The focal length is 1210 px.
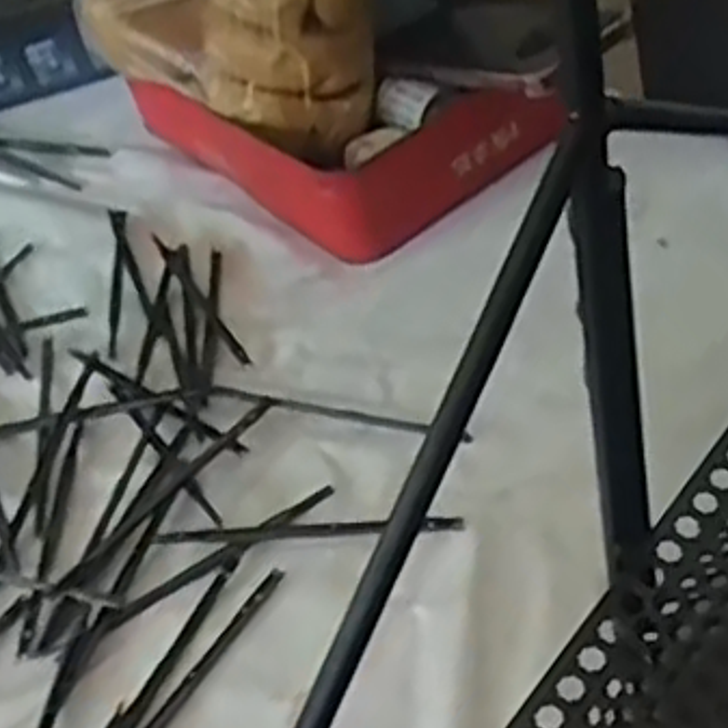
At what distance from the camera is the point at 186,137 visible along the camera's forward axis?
72.6 centimetres

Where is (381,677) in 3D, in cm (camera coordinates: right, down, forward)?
(0.7, 12.3, 47.2)

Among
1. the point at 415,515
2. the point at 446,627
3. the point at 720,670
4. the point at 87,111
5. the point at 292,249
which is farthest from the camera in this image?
the point at 87,111

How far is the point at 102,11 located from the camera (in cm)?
69.9

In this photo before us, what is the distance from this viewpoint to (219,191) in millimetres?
714

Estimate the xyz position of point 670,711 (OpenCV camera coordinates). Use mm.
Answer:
(91, 104, 349)

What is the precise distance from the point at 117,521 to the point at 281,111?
248mm

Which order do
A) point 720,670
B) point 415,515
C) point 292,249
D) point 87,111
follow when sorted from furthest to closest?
point 87,111 > point 292,249 > point 720,670 > point 415,515

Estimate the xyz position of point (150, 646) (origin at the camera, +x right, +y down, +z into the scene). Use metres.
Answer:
(-0.087, 0.116, 0.499)

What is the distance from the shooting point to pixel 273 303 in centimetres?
63.6

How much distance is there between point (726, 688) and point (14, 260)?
0.50 m

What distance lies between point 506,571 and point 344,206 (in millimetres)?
227

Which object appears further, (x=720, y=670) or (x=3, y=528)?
(x=3, y=528)

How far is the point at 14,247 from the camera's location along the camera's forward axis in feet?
2.35

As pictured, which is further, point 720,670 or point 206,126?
point 206,126

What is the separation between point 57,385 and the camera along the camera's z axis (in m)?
0.61

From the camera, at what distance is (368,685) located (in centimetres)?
47.0

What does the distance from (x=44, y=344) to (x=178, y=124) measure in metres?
0.17

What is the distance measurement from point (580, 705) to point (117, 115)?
22.12 inches

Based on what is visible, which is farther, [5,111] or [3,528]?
[5,111]

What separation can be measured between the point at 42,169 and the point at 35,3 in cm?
15.2

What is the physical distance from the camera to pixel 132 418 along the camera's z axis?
584 mm

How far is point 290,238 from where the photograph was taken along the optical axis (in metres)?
0.67
